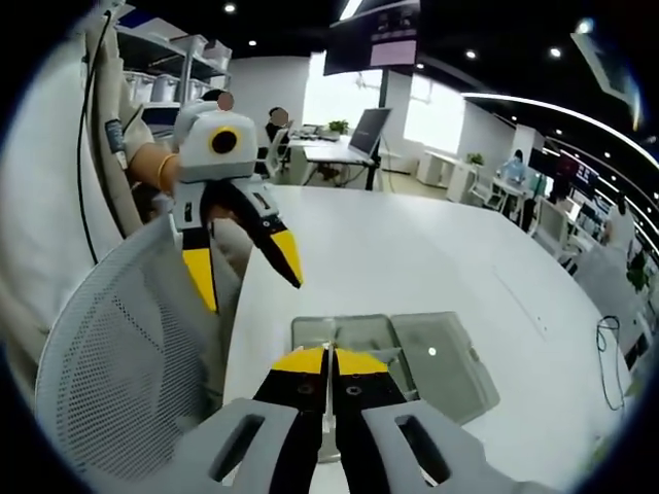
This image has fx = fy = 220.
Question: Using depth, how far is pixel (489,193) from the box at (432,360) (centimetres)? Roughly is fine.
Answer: approximately 345 centimetres

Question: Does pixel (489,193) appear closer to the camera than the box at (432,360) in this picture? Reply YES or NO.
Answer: NO

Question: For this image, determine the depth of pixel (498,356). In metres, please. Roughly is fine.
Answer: approximately 0.24 metres

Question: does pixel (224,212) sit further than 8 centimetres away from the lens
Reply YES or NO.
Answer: YES

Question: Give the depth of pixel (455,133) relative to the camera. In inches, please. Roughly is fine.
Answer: approximately 163 inches

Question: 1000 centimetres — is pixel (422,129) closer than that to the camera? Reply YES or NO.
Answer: YES

